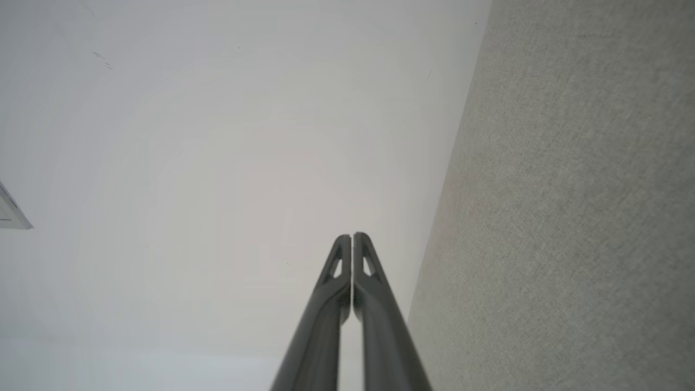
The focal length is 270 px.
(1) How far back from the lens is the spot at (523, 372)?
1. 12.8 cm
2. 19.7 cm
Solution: 2
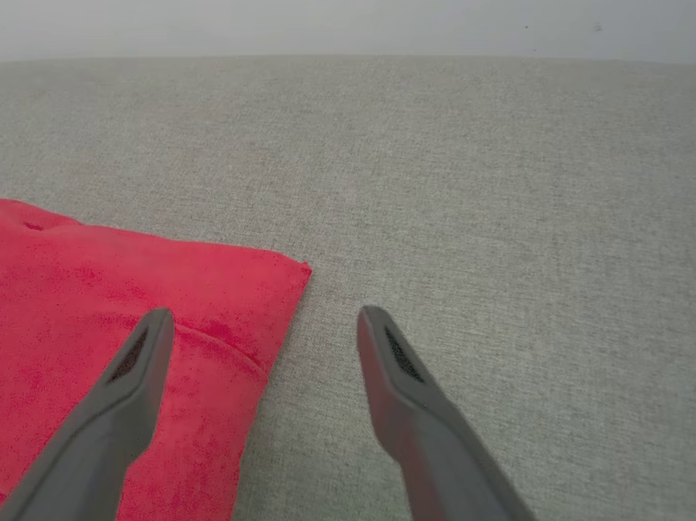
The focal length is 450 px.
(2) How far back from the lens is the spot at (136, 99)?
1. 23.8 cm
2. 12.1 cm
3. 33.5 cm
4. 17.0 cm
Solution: 3
